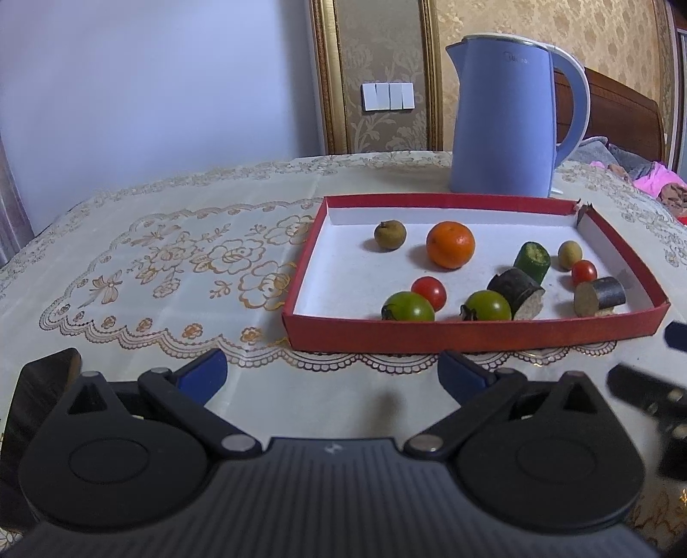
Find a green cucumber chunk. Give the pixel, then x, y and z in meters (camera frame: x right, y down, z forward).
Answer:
(533, 261), at (0.164, -0.009, 0.225)

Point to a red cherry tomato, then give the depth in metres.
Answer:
(430,292), 0.218 metres

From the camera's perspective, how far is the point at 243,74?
2.765 ft

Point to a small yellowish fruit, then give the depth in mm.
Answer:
(570,254), 239 mm

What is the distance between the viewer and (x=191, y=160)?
950 mm

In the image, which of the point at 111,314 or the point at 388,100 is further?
the point at 388,100

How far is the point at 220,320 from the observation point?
243 mm

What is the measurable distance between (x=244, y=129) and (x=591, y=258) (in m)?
0.993

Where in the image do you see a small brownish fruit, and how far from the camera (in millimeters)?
(390, 235), 287 millimeters

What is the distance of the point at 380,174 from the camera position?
1.629 feet

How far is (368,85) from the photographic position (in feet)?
2.813

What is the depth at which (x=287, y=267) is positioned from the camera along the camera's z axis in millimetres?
296

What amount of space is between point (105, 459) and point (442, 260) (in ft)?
0.853

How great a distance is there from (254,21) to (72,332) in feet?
3.251

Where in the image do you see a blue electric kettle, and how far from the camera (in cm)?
[507,116], 31.1 cm

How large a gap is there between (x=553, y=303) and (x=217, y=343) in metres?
0.268

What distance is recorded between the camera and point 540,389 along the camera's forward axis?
0.243ft

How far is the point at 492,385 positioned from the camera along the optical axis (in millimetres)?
80

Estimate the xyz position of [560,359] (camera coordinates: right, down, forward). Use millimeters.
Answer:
(157, 60, 174)

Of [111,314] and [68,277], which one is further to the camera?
[68,277]

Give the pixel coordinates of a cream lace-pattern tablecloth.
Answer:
(172, 266)

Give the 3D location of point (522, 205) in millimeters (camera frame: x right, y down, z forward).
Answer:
(214, -76, 312)
